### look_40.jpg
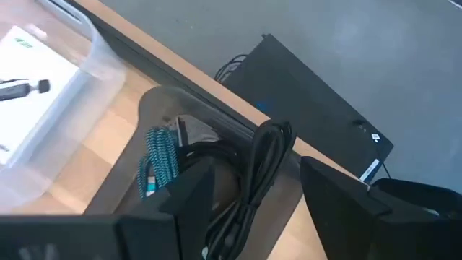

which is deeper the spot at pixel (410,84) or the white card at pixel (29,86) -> the spot at pixel (410,84)
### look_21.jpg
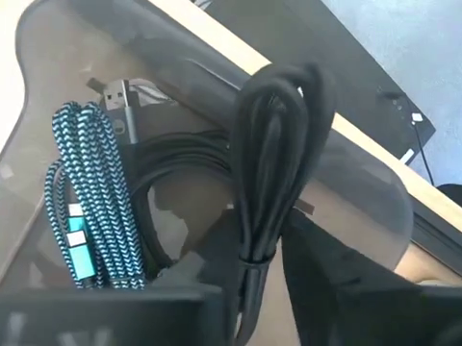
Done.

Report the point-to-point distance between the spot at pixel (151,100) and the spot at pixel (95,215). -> 6.5 centimetres
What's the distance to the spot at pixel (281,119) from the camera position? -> 9.0 centimetres
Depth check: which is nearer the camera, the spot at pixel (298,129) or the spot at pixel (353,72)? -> the spot at pixel (298,129)
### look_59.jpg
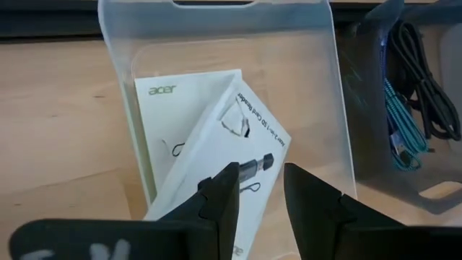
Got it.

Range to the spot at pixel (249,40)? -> 21.9 centimetres
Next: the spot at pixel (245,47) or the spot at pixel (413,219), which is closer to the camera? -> the spot at pixel (245,47)
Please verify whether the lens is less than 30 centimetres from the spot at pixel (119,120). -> yes
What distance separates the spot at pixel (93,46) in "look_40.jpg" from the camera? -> 23.6 centimetres
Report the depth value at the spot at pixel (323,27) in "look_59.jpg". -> 24.9 centimetres
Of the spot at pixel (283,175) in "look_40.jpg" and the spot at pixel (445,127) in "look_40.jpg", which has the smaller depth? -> the spot at pixel (283,175) in "look_40.jpg"
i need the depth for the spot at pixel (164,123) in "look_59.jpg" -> 17.5 centimetres
